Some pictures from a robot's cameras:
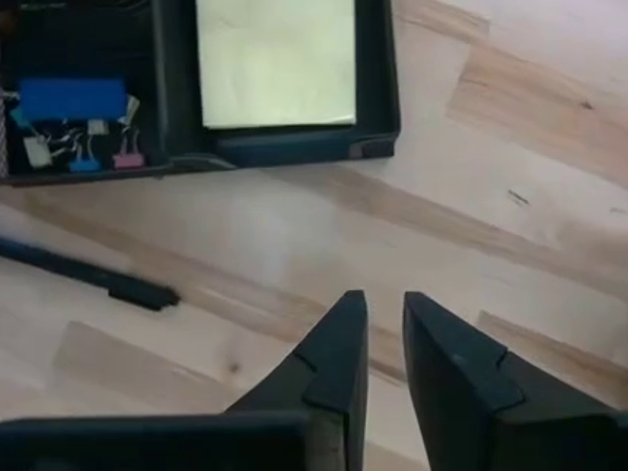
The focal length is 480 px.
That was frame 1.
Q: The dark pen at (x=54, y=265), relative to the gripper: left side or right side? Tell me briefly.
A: Going by the photo, left.
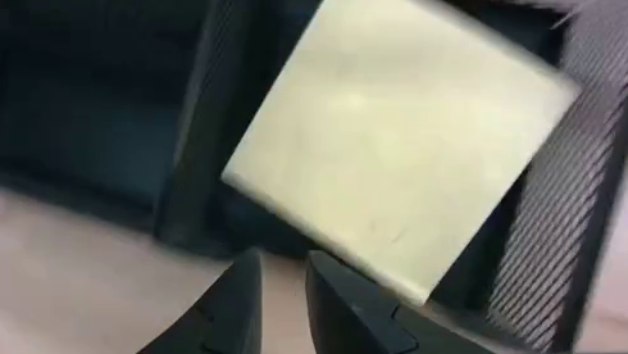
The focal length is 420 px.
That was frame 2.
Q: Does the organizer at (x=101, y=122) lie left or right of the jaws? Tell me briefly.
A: The answer is left.
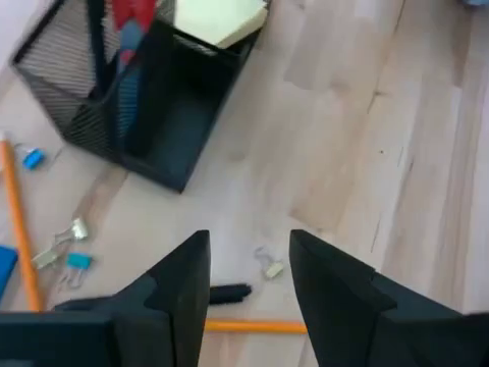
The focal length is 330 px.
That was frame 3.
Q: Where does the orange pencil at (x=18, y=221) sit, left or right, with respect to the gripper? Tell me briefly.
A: That's left.
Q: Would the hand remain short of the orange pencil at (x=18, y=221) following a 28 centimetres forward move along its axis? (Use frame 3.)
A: no
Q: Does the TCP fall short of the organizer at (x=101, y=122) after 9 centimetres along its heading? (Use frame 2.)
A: no
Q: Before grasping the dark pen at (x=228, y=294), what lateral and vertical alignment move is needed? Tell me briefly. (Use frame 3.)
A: About 0.5 centimetres left and 10.4 centimetres down.
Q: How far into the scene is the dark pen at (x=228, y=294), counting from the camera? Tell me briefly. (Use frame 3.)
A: Roughly 24.6 centimetres.
